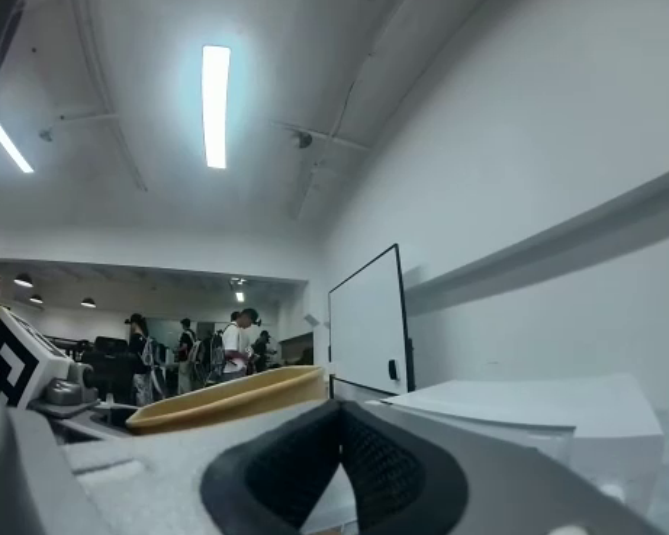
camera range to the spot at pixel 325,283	322 centimetres
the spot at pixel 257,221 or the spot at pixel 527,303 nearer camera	the spot at pixel 527,303
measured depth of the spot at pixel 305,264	345 centimetres
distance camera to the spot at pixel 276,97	180 centimetres
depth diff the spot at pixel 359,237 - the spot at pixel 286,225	-126 centimetres
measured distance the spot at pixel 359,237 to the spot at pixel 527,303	169 centimetres
